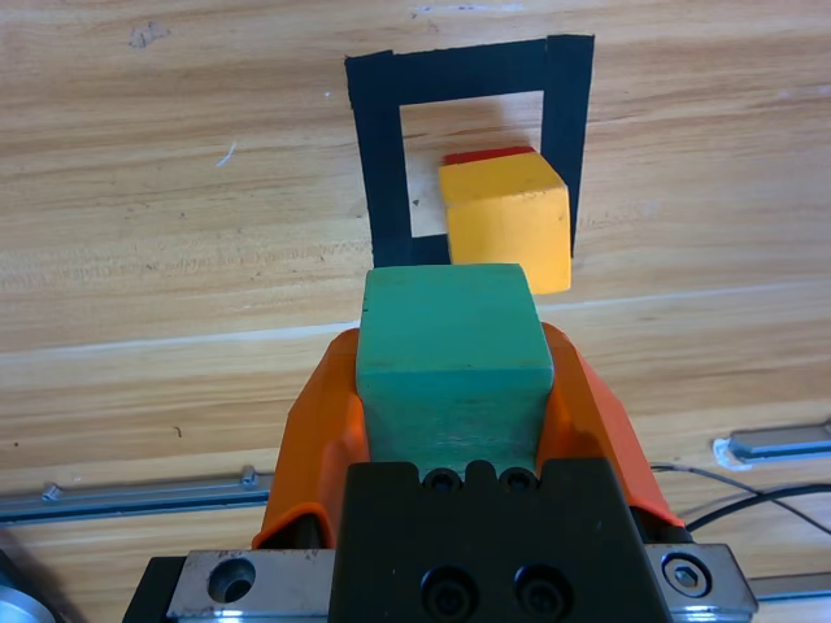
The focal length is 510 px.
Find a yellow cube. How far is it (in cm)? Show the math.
Location: (507, 201)
Opposite edges: (448, 236), (568, 218)
Size in pixels = √((568 - 448)² + (236 - 218)²) = 121 px
Real size ≈ 3.9 cm
Distance from the camera = focal length · real size / size in pixels = 510 · 3.9 / 121 = 16.4 cm
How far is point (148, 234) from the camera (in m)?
0.248
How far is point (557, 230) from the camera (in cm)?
16.6
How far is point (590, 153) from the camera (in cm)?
23.4
